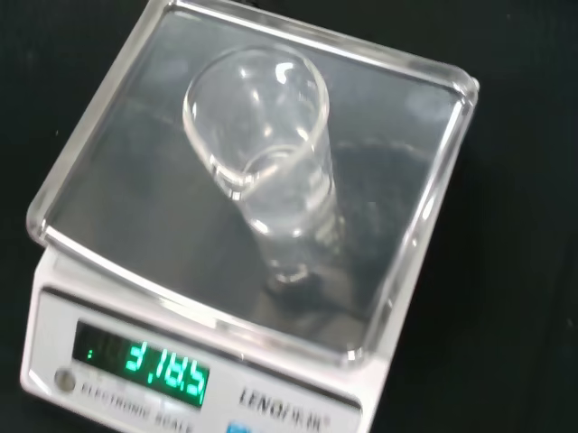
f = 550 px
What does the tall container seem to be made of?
It seems to be made of glass.
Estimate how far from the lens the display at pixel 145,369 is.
about 28.7cm
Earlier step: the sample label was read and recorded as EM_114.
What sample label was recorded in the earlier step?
The recorded sample label was EM_114.
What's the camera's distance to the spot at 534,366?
about 30.5cm
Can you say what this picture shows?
A clear, tall container stands on an electronic scale with lit green digits, against a dark background.
